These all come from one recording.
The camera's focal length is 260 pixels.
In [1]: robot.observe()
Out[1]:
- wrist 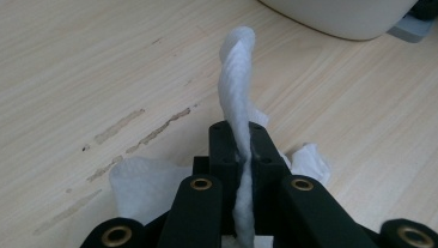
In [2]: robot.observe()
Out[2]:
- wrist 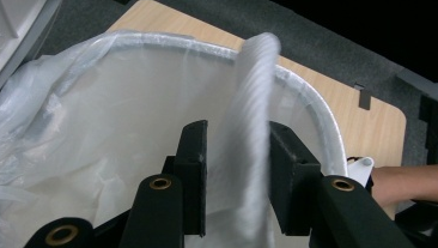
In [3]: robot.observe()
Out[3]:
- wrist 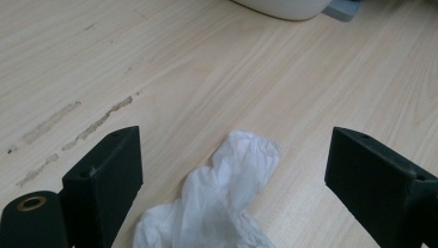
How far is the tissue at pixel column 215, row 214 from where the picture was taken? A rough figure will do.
Maybe 15 cm.
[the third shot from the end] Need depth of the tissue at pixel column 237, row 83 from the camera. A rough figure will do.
About 10 cm.
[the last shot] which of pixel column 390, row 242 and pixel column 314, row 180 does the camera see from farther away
The more distant is pixel column 314, row 180.
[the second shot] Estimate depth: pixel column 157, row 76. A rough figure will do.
22 cm, roughly.
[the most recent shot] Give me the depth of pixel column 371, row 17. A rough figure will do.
30 cm or so.
